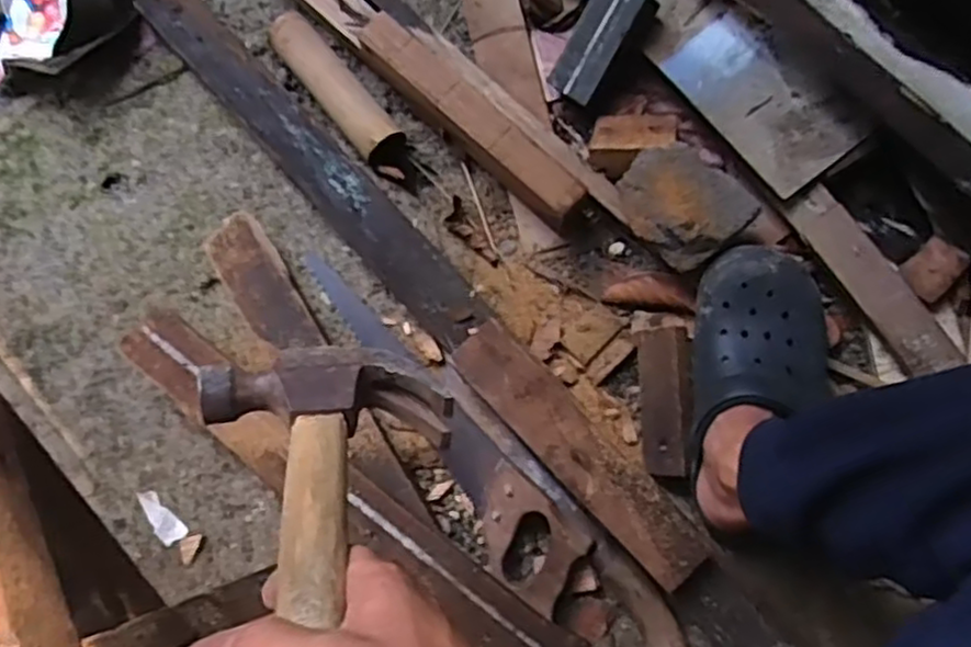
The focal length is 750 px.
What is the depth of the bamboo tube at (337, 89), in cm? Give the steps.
Edge pixels: (276, 17), (392, 153)
Physical size ≈ 18.9 cm
Apparent size = √((392 − 276)² + (153 − 17)²) = 179 px
Depth = focal length × physical size ÷ apparent size = 750 × 18.9 ÷ 179 = 79.2 cm
